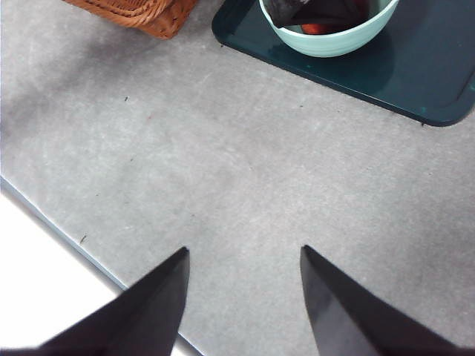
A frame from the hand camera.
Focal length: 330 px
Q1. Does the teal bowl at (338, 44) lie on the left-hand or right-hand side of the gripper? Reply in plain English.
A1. Relative to the gripper, the teal bowl at (338, 44) is on the right.

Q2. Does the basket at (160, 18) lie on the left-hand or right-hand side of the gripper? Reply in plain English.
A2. Relative to the gripper, the basket at (160, 18) is on the left.

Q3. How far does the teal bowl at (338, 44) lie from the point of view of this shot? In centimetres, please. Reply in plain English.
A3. In this image, the depth of the teal bowl at (338, 44) is roughly 27.0 cm.

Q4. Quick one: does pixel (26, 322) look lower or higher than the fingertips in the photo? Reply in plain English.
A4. Pixel (26, 322) is lower in the photo.

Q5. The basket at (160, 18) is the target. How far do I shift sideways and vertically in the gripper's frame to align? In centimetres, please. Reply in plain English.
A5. To line the gripper up with the basket at (160, 18) in its own frame, it should move 8.7 cm to the left and 10.0 cm up.

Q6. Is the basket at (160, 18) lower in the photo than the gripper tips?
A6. No.

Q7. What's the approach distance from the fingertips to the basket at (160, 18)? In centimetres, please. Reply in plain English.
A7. The forward offset of the basket at (160, 18) from the gripper's fingertips along the approach axis is 28.4 cm.

